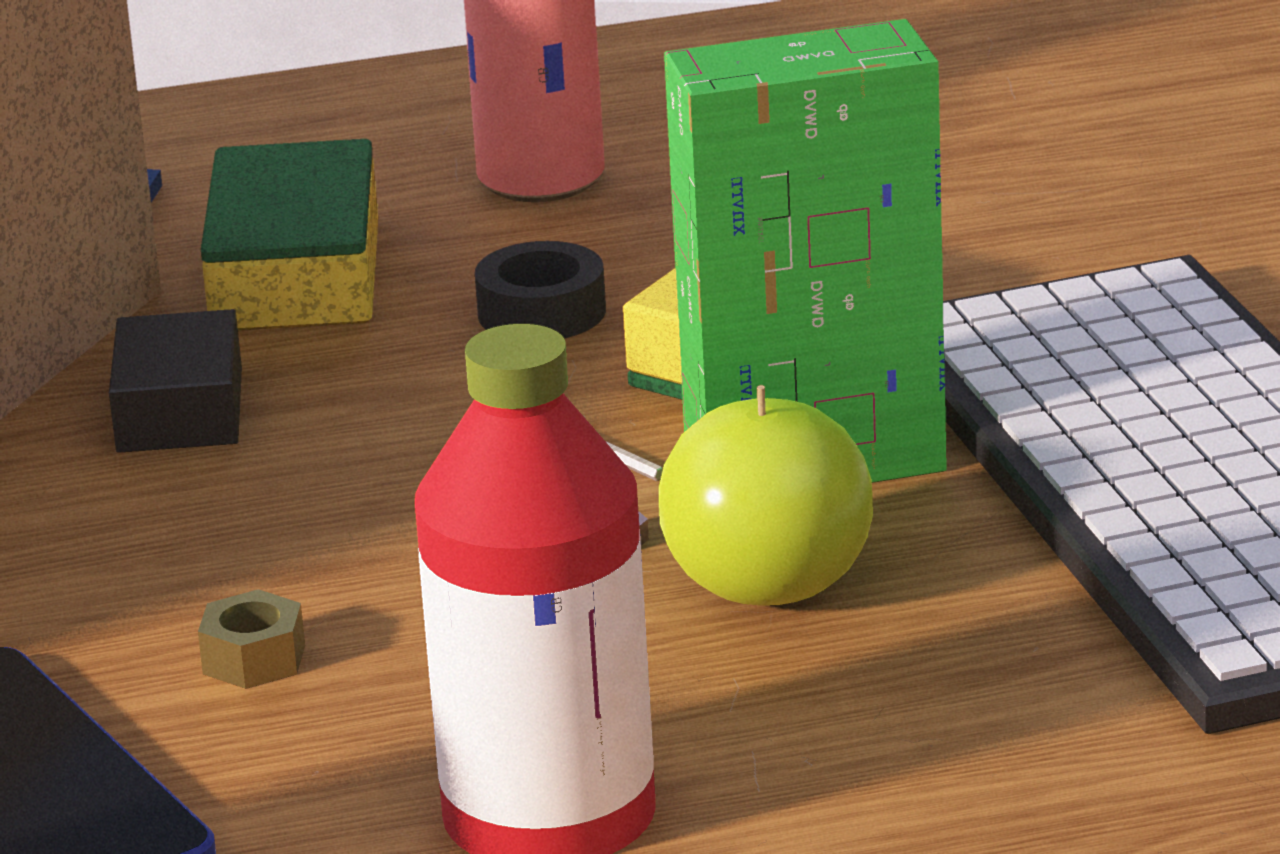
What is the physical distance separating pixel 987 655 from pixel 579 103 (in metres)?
0.402

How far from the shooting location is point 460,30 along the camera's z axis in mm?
2883

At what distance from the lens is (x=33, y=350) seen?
1.602 metres

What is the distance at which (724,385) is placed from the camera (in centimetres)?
147.9

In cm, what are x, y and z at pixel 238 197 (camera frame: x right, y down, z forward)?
(-15.8, -9.1, 166.7)

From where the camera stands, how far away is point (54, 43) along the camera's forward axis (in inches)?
62.18

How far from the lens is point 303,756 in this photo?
1.369m

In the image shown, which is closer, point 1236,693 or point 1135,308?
point 1236,693

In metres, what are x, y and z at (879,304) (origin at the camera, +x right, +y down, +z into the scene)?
(0.084, -0.043, 1.478)

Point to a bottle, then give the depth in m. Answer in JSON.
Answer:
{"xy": [534, 615], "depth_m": 1.262}

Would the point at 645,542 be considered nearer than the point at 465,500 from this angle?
No

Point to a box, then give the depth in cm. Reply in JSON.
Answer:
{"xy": [176, 381], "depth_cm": 155.1}

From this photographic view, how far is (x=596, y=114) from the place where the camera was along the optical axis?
1730 millimetres

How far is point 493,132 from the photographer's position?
67.81 inches

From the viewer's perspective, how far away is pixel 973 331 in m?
1.574

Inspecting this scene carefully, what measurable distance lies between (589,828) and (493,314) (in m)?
0.367

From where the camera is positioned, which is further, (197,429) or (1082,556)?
(197,429)

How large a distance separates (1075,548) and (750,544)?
0.385 feet

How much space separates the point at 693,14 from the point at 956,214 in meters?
0.245
